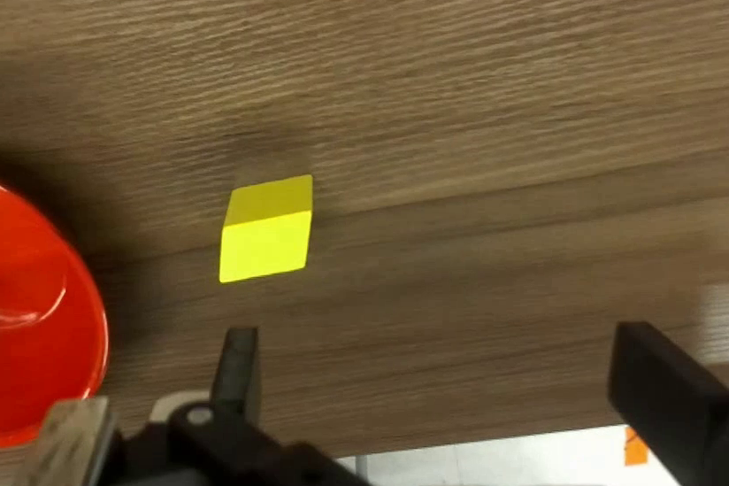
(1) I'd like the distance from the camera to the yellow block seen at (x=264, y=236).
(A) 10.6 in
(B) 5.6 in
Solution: (A)
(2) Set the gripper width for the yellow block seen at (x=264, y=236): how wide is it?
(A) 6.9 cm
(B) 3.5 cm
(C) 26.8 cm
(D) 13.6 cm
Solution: (B)
